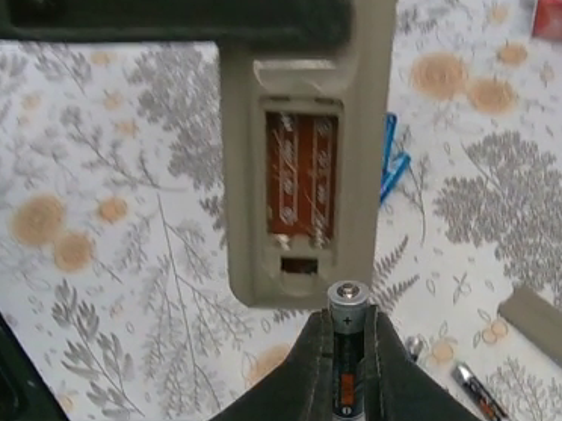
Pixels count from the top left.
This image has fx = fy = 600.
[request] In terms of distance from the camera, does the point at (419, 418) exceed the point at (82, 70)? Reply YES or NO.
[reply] NO
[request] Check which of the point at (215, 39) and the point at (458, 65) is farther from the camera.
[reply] The point at (458, 65)
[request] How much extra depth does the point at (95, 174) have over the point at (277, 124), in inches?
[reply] 10.9 inches
